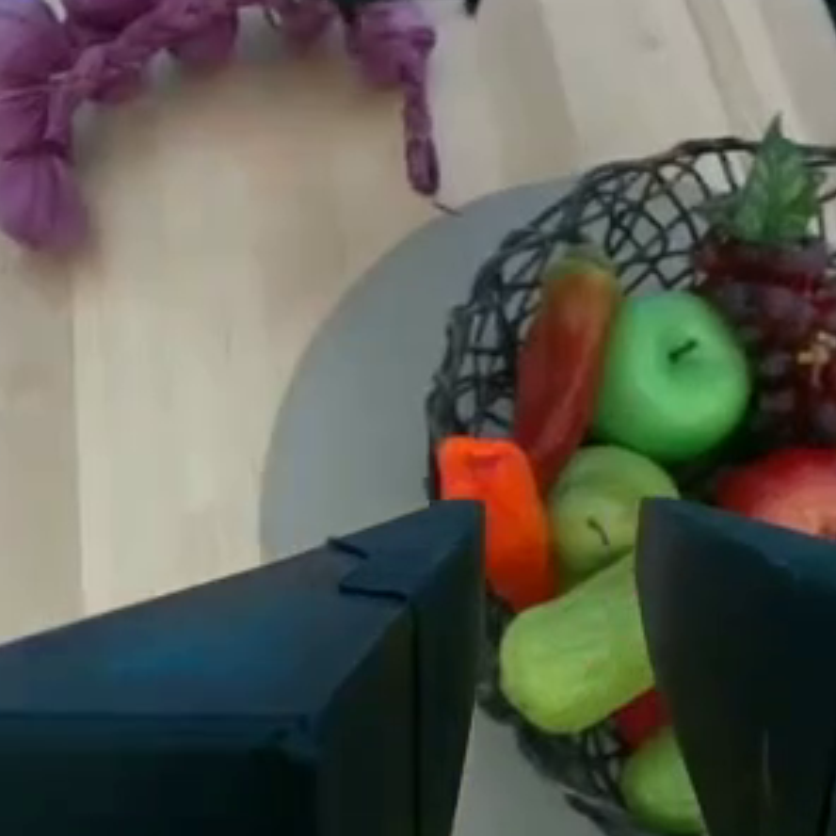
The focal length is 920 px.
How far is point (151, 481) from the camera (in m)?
0.43
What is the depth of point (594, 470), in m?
0.37
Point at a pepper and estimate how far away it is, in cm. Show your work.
Pixel: (566, 337)
Edges: (522, 355), (599, 373)
Apparent size = sqrt((599 - 522)**2 + (373 - 355)**2) = 79 px
Actual size ~ 3.3 cm
Depth = focal length * actual size / apparent size = 920 * 3.3 / 79 = 38.4 cm
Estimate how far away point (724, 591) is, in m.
0.08
